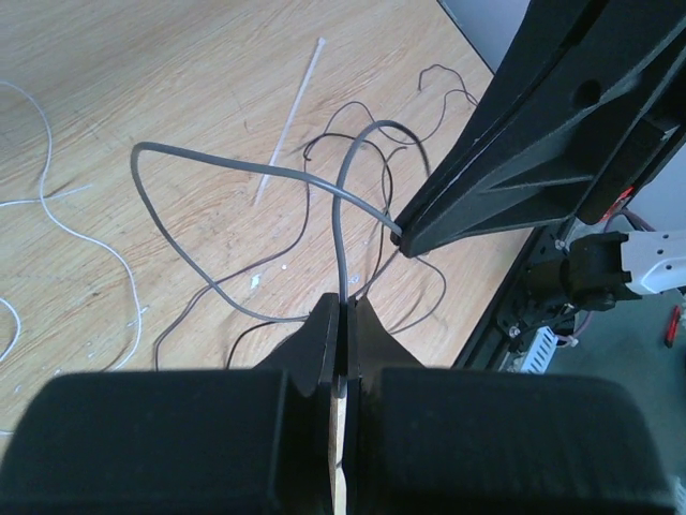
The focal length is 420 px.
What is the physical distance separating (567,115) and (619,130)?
0.028m

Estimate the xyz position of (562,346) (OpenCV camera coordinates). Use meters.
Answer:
(0.323, 0.129, 0.617)

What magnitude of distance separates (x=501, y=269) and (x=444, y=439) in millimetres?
604

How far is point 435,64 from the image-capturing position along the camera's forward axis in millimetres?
619

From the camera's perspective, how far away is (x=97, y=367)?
1.147 feet

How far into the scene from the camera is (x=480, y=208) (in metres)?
0.172

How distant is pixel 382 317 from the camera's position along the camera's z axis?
0.488 meters

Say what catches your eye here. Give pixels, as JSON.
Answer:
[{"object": "white zip tie", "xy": [292, 116]}, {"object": "grey wire", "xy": [340, 231]}]

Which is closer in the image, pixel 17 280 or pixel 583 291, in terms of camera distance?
pixel 17 280

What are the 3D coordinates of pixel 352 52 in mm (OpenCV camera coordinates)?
(11, -272, 550)

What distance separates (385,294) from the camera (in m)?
0.497

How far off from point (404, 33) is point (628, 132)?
532 mm

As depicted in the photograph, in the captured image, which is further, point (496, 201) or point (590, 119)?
point (496, 201)

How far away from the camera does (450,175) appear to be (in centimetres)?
16.0

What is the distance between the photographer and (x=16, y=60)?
0.370 meters

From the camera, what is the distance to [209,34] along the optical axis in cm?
46.2

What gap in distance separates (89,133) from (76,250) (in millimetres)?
111

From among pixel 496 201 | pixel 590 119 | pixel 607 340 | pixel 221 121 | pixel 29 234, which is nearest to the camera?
pixel 590 119
